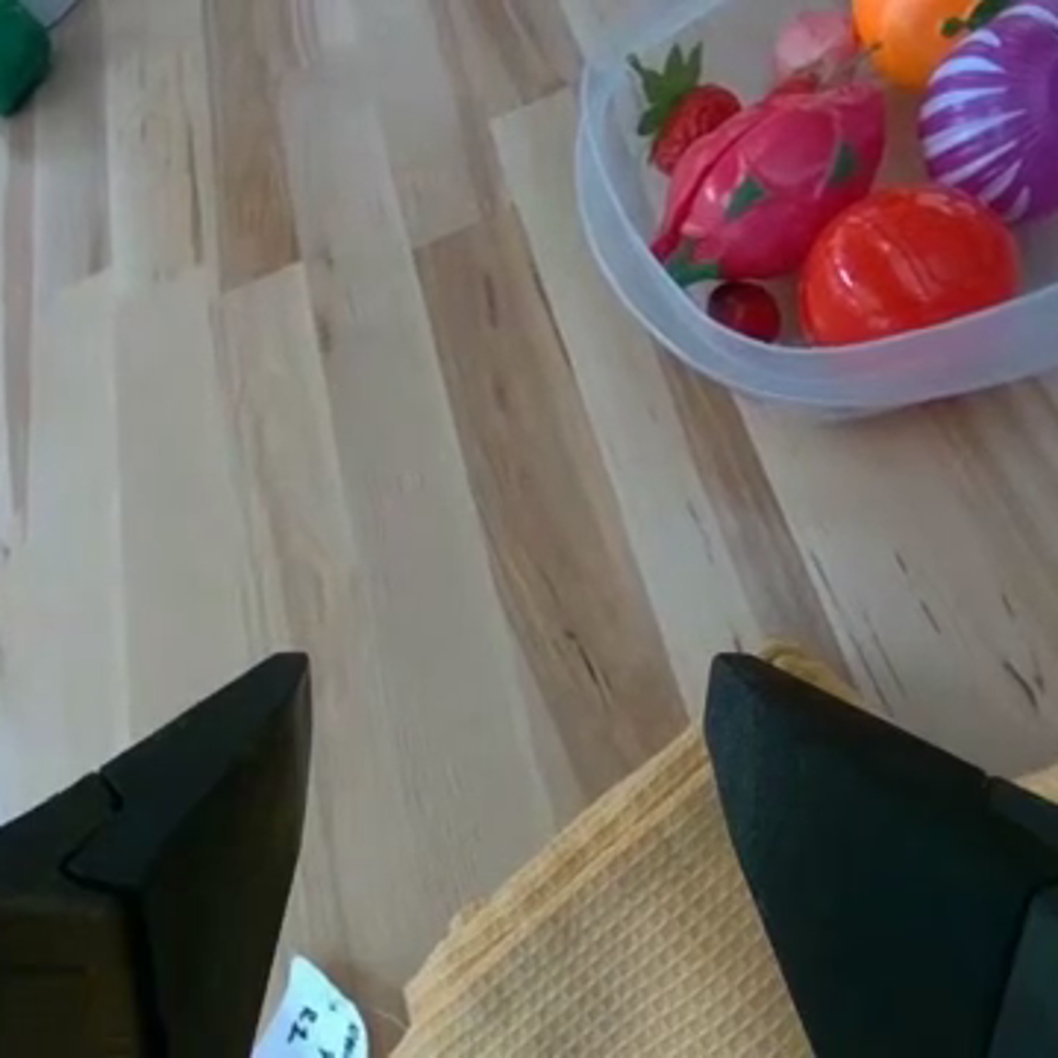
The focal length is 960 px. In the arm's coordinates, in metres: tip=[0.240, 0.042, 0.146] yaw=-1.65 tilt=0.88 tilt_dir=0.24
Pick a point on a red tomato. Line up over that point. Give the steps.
Red tomato: pixel (909, 265)
Going straight down, the gripper lands at: (684, 857)
Offset right in the image ≈ 0.076 m
Offset up in the image ≈ 0.149 m
Image right, in the arm's axes = (cos(yaw), sin(yaw)) = (cos(-1.65), sin(-1.65)) = (-0.079, -0.997)
Image up, in the arm's axes = (-sin(yaw), cos(yaw)) = (0.997, -0.079)
Move = offset right * image right + offset up * image up = 0.076 * (-0.079, -0.997) + 0.149 * (0.997, -0.079) = (0.143, -0.088) m
Target = tip + move = (0.240, 0.042) + (0.143, -0.088) = (0.383, -0.046) m
Distance to move = sqrt(0.143^2 + (-0.088)^2) = 0.168 m
Lined up before the move (within 0.02 m)? 0.168 >= 0.02, so no
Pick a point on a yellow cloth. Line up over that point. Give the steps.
Yellow cloth: pixel (606, 959)
Going straight down, the gripper lands at: (684, 857)
Offset right in the image ≈ -0.021 m
Offset up in the image ≈ -0.020 m
Image right, in the arm's axes = (cos(yaw), sin(yaw)) = (cos(-1.65), sin(-1.65)) = (-0.079, -0.997)
Image up, in the arm's axes = (-sin(yaw), cos(yaw)) = (0.997, -0.079)
Move = offset right * image right + offset up * image up = -0.021 * (-0.079, -0.997) + (-0.020) * (0.997, -0.079) = (-0.018, 0.023) m
Target = tip + move = (0.240, 0.042) + (-0.018, 0.023) = (0.222, 0.065) m
Distance to move = sqrt((-0.018)^2 + 0.023^2) = 0.029 m
Lined up before the move (within 0.02 m)? 0.029 >= 0.02, so no
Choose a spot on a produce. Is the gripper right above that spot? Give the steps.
Produce: pixel (1027, 107)
Going straight down, the gripper lands at: (684, 857)
Offset right in the image ≈ 0.111 m
Offset up in the image ≈ 0.181 m
Image right, in the arm's axes = (cos(yaw), sin(yaw)) = (cos(-1.65), sin(-1.65)) = (-0.079, -0.997)
Image up, in the arm's axes = (-sin(yaw), cos(yaw)) = (0.997, -0.079)
Move = offset right * image right + offset up * image up = 0.111 * (-0.079, -0.997) + 0.181 * (0.997, -0.079) = (0.172, -0.125) m
Target = tip + move = (0.240, 0.042) + (0.172, -0.125) = (0.412, -0.083) m
Distance to move = sqrt(0.172^2 + (-0.125)^2) = 0.213 m
Lined up (within 0.02 m)? 0.213 >= 0.02, so no
